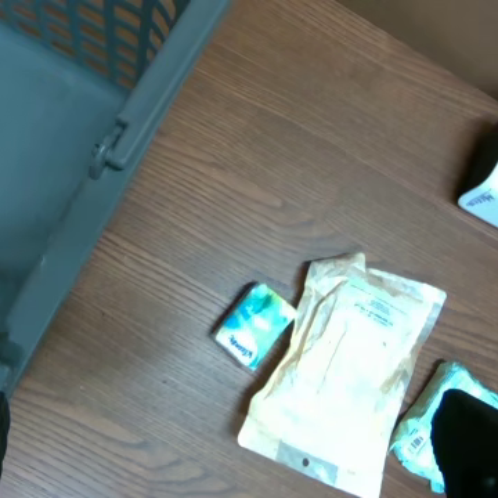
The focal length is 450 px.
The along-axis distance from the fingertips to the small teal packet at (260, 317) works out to 296 mm.
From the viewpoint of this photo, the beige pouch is 436 mm away.
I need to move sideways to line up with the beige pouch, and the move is 108 mm right.
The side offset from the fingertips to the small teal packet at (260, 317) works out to 45 mm right.
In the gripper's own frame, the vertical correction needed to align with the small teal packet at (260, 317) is 180 mm down.
